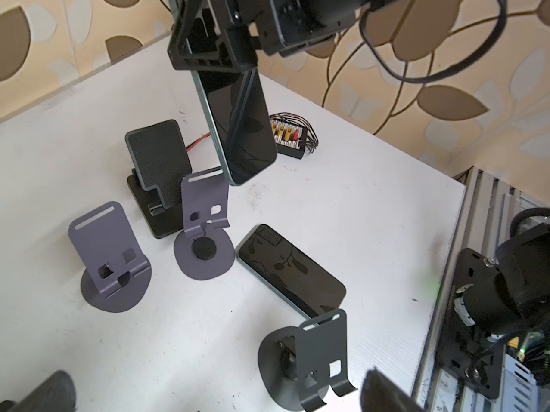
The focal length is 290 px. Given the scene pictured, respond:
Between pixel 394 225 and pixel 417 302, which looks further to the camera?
pixel 394 225

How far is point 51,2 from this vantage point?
17.19 inches

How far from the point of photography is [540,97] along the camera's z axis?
56.0cm

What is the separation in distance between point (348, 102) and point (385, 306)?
44.1 cm

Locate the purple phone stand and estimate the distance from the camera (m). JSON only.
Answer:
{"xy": [206, 216], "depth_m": 0.347}

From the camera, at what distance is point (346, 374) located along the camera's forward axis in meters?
0.30

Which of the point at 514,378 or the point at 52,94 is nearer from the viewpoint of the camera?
the point at 514,378

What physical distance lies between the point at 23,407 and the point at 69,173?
0.43 m

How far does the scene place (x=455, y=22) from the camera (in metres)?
0.55

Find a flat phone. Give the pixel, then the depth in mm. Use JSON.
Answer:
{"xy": [292, 269], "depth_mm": 405}

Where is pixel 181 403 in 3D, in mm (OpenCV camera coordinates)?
(-99, 196, 282)

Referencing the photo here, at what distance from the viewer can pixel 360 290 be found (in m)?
0.42

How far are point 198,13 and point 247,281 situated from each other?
0.29 meters

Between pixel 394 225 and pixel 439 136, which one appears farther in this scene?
pixel 439 136

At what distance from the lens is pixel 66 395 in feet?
0.25

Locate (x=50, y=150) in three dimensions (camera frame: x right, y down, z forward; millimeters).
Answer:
(-360, -85, 408)

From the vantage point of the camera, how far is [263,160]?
282 mm

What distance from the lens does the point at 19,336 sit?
0.26 meters

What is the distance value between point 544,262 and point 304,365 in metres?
0.26
